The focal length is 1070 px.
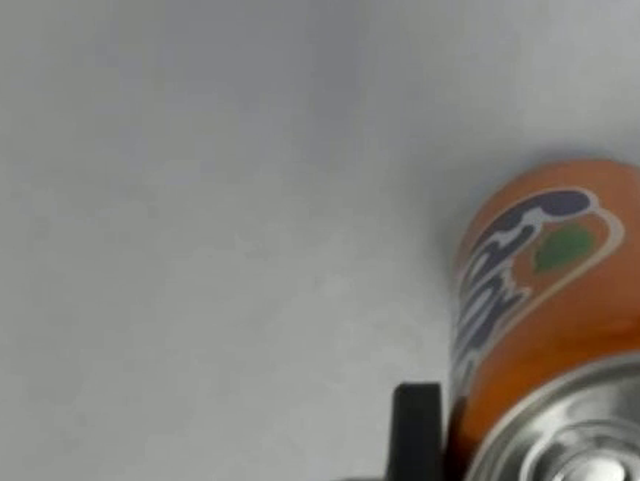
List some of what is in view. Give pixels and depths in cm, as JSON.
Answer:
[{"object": "light gray tray", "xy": [71, 178], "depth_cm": 23.7}, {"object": "logo", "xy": [523, 266], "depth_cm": 17.5}]

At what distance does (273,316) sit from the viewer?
0.806ft

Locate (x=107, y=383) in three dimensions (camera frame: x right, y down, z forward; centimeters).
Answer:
(-4.8, 3.3, 25.0)

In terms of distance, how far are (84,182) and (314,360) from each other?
0.210ft

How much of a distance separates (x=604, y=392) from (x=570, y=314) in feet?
0.050

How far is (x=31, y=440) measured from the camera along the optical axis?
25.4cm

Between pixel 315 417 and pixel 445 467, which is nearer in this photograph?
pixel 445 467

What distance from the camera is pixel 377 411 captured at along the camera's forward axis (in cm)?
25.2

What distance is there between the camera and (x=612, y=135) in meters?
0.234

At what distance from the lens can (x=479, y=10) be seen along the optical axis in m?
0.227

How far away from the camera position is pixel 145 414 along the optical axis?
252 mm

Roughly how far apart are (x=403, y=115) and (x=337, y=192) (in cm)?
2.2

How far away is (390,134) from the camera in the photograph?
9.22 inches

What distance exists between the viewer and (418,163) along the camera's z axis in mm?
236

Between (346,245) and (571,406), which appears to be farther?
(346,245)

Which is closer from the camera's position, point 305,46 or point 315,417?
point 305,46

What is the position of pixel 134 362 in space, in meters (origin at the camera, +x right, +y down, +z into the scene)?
(-0.042, 0.028, 0.249)
